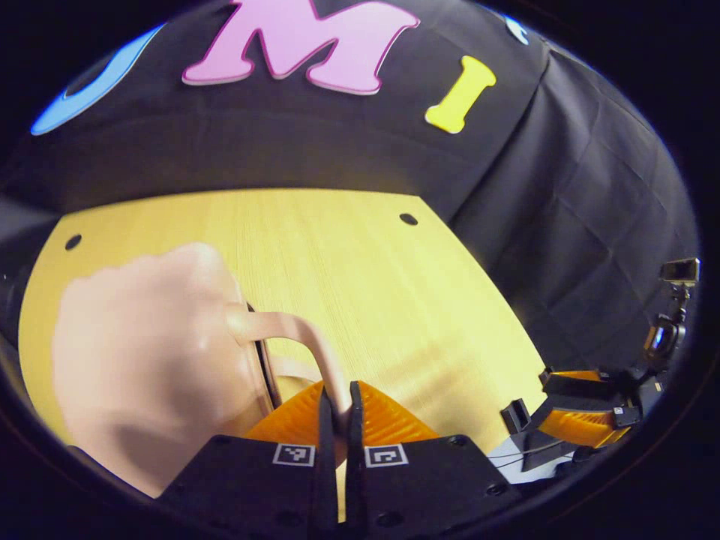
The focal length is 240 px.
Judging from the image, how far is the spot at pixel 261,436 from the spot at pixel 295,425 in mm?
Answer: 16 mm
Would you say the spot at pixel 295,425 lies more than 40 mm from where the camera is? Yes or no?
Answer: Yes
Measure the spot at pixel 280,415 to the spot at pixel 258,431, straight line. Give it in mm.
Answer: 17 mm
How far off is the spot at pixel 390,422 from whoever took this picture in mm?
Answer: 83 mm
